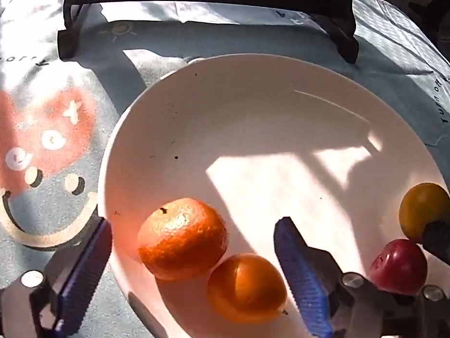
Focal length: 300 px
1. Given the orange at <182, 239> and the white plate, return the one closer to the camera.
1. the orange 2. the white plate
1
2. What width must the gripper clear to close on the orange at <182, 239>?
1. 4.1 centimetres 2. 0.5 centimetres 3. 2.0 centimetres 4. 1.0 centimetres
1
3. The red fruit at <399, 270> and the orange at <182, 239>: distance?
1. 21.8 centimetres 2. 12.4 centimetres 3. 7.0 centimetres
2
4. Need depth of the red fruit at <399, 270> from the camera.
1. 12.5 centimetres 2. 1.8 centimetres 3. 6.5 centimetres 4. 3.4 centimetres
1
